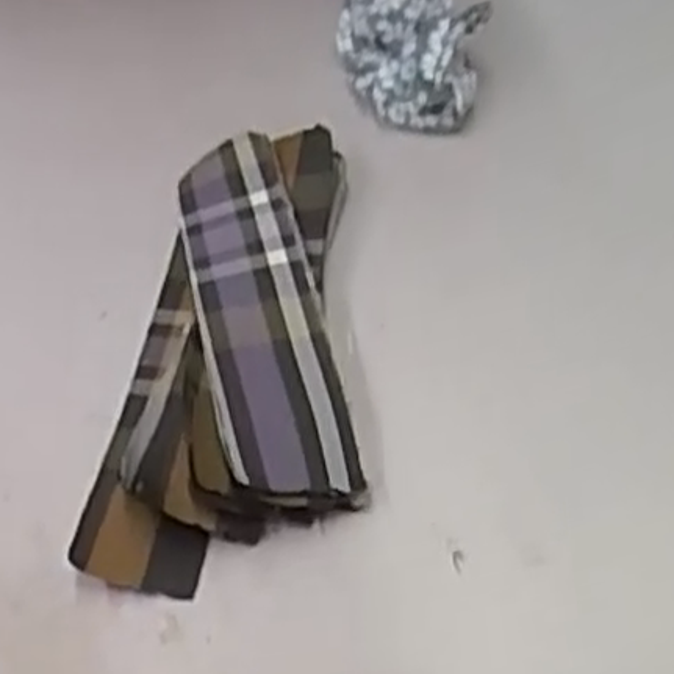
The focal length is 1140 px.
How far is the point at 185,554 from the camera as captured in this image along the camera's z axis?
0.272m

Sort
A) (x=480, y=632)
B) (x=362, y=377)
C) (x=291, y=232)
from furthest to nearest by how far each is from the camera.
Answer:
(x=291, y=232) → (x=362, y=377) → (x=480, y=632)

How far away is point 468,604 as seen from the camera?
0.863 ft

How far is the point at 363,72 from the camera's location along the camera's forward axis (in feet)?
1.252

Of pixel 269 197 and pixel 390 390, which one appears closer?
pixel 390 390

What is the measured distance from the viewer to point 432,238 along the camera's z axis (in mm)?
350

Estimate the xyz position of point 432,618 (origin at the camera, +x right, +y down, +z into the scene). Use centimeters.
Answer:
(2.2, 6.4, 26.0)

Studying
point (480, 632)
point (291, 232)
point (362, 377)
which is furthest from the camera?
point (291, 232)

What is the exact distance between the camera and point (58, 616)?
26.4 cm

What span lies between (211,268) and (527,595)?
0.129 metres

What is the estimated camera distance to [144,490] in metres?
0.275

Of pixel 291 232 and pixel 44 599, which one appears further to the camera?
pixel 291 232

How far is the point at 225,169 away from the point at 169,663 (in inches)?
6.45

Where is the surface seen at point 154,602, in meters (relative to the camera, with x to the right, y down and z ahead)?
(-0.043, 0.063, 0.266)

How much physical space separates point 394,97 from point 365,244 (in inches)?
2.34

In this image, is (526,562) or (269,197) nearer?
(526,562)

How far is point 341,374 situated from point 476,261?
0.220 ft

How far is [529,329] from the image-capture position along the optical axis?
329 mm

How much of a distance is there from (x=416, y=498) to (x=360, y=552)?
0.022 m

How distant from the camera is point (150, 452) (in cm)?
28.1

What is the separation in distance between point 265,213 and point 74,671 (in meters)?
0.146

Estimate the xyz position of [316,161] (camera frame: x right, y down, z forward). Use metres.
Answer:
(-0.006, -0.054, 0.355)

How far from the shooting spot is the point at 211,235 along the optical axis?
0.338m
